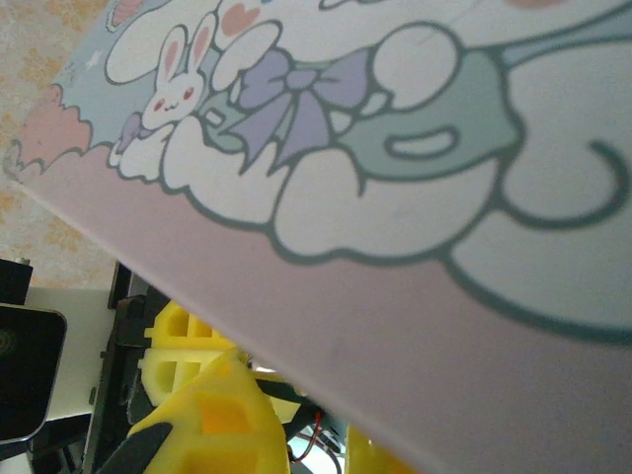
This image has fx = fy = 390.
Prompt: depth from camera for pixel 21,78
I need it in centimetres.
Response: about 50.1 centimetres

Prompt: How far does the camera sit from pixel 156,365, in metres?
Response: about 0.138 metres

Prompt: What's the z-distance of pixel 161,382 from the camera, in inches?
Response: about 5.4 inches

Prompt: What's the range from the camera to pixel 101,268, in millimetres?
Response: about 604 millimetres

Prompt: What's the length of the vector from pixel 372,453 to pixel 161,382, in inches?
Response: about 4.1 inches

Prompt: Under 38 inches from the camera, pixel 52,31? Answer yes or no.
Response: yes

